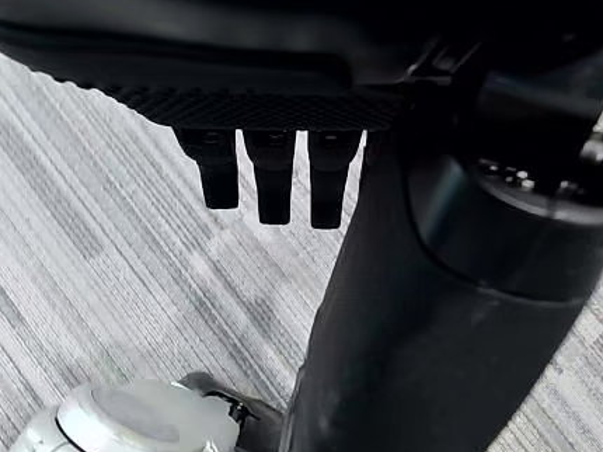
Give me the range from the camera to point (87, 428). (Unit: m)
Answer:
It's about 0.282 meters away.
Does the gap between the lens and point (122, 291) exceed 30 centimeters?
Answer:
yes
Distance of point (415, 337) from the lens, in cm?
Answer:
Roughly 6.2 centimeters from the viewpoint.
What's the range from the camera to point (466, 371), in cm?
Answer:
It's roughly 6.4 centimeters from the lens.
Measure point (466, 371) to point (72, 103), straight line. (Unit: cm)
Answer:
approx 63.7 centimeters
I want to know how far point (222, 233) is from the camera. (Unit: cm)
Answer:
Close to 55.9 centimeters.
